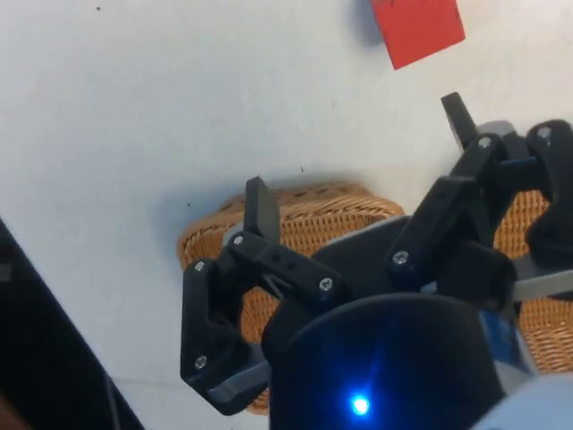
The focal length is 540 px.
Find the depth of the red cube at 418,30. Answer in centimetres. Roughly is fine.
36
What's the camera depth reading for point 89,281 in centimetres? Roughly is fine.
58
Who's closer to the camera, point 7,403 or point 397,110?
point 397,110
